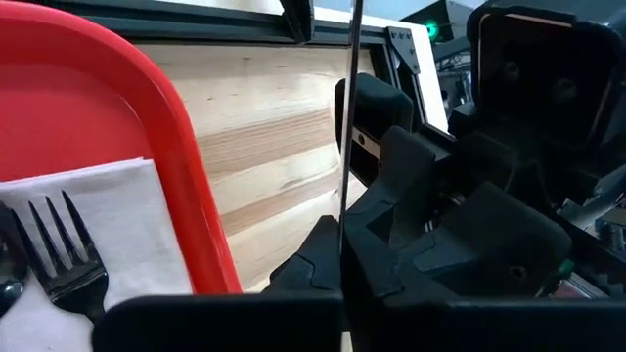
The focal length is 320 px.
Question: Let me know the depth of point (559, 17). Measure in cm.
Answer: 9.1

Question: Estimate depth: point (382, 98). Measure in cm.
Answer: 16.0

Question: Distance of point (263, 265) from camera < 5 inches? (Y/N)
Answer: N

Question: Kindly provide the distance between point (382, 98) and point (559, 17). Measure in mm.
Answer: 78

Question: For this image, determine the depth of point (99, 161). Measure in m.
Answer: 0.179

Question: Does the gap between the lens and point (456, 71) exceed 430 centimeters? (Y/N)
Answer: N

